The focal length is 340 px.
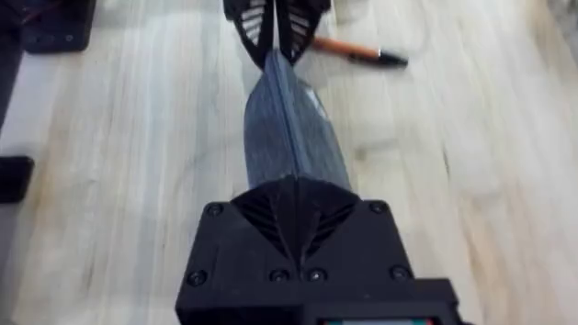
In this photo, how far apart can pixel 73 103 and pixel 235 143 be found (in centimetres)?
18.2

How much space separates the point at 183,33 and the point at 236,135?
0.15m

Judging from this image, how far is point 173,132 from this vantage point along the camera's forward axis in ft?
1.14

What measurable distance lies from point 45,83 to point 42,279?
0.685 ft

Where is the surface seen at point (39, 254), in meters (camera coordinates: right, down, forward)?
(-0.223, 0.083, 0.304)

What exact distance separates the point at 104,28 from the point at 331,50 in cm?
26.7

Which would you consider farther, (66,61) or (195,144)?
(66,61)

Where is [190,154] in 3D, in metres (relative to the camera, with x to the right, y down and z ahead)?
(-0.098, -0.008, 0.337)

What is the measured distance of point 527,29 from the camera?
0.39 metres

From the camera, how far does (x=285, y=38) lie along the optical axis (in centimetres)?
28.6

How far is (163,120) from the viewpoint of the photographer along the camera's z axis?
0.35m

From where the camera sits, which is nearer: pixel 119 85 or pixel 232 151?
pixel 232 151

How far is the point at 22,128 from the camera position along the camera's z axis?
0.35m

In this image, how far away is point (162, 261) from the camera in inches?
11.87

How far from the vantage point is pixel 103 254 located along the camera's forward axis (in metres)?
0.30

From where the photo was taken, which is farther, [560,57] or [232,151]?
[560,57]

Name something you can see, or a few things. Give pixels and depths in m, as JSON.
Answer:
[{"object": "bag", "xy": [289, 127], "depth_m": 0.236}, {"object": "orange pen", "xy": [357, 51], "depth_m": 0.368}]

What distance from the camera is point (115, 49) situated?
38.4 cm
